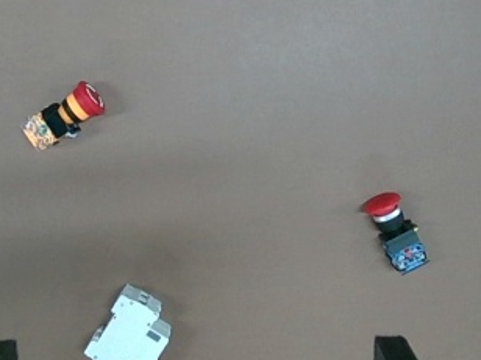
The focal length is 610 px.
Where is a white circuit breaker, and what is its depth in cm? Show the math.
Position in the image: (133, 338)
Opposite edges: (110, 321), (161, 353)
Size in pixels = √((161 - 110)² + (353 - 321)²) = 60 px
Real size ≈ 6.1 cm
Distance = focal length × real size / size in pixels = 610 × 6.1 / 60 = 62.0 cm
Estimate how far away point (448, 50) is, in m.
0.62
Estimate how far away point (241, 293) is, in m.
0.64
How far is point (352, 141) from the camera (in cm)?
62.8
